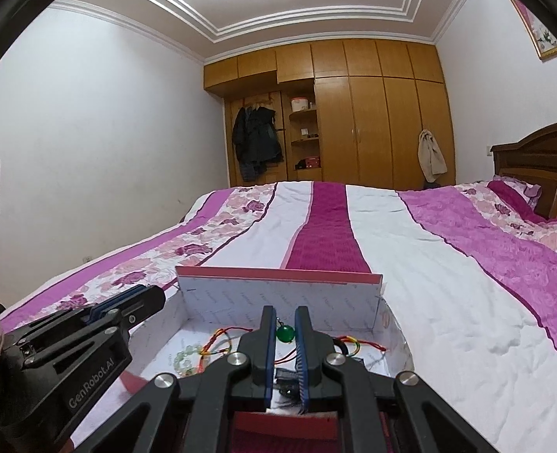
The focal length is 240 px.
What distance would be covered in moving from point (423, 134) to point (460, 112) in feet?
1.82

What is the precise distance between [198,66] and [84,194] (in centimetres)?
230.8

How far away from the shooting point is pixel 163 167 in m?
2.13

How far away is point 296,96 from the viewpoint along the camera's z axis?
9.526ft

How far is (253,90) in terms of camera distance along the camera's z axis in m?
3.01

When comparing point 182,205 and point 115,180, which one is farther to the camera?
point 182,205

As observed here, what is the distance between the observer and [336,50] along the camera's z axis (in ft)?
7.23

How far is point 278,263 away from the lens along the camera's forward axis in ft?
1.70

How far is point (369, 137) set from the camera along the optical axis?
236.1cm

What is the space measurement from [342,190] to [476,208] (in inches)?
28.79

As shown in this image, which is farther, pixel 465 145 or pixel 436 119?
pixel 436 119

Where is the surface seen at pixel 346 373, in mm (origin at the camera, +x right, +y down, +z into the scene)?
(22, 46, 63)

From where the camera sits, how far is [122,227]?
1.66 m

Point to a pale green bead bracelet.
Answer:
(184,362)

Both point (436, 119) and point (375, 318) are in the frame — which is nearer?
point (375, 318)

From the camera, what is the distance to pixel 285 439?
13.3 centimetres

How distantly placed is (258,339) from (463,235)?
2.713 feet

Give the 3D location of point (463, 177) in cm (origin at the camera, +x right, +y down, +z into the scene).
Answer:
(196.3, -58.8, 196.0)
